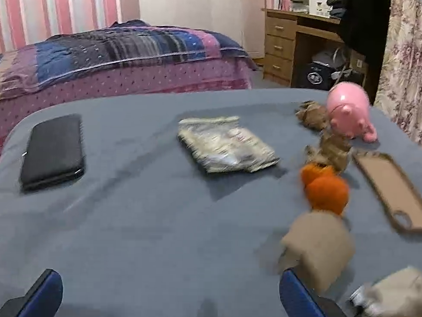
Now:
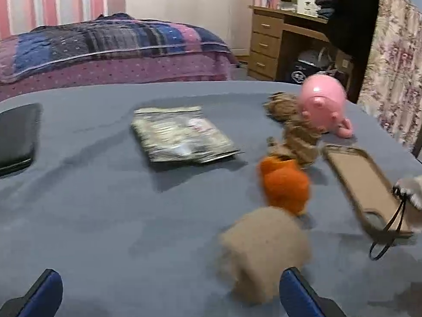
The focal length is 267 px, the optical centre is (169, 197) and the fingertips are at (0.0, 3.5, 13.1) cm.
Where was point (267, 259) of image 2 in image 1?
[323, 258]
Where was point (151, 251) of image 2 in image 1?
[213, 256]
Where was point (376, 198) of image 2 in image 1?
[402, 200]
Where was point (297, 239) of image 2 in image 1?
[343, 239]
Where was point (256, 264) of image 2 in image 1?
[317, 263]
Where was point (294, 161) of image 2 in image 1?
[330, 168]
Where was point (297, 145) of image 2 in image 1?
[331, 153]
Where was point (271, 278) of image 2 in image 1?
[328, 276]
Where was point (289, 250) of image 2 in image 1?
[337, 250]
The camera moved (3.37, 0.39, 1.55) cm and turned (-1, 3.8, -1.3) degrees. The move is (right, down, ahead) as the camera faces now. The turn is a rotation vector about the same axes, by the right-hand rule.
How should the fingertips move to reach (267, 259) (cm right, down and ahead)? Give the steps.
Match in image 1: (323, 258)
Lens distortion: too large to triangulate
Depth ≈ 14.4 cm
Right of the camera ≈ 5.7 cm
Down from the camera ≈ 3.6 cm
Offset = (right, down, depth) - fingertips = (5.7, 3.6, 14.4) - (0.0, 3.5, 13.1) = (5.7, 0.1, 1.3) cm
If I closed now, would that point be between the fingertips? no
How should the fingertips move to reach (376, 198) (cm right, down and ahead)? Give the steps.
Match in image 1: (402, 200)
Lens distortion: too large to triangulate
Depth ≈ 22.6 cm
Right of the camera ≈ 22.6 cm
Down from the camera ≈ 0.1 cm
Offset = (right, down, depth) - fingertips = (22.6, 0.1, 22.6) - (0.0, 3.5, 13.1) = (22.6, -3.4, 9.5) cm
If I closed now, would that point be between the fingertips? no
